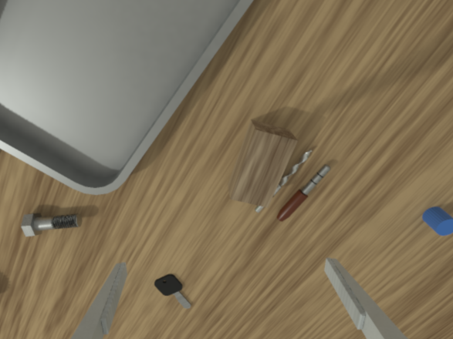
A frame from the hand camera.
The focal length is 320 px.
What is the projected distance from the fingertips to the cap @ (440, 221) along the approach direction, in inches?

Roughly 3.9 in ahead of the tips.

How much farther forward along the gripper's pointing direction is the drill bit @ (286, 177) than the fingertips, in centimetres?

Still 10.8 cm.

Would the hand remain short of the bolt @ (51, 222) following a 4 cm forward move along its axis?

Yes.

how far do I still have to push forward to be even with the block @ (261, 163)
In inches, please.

About 3.4 in, forward only.

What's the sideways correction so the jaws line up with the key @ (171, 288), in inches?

From here, 1.6 in left.

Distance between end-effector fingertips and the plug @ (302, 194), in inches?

Distance is 5.0 in.

